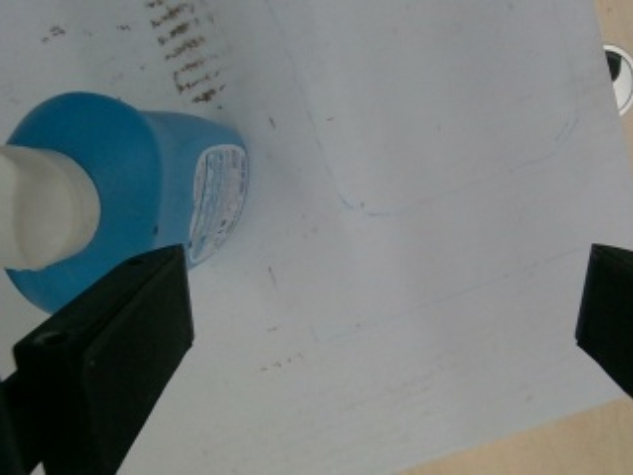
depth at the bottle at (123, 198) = 16cm
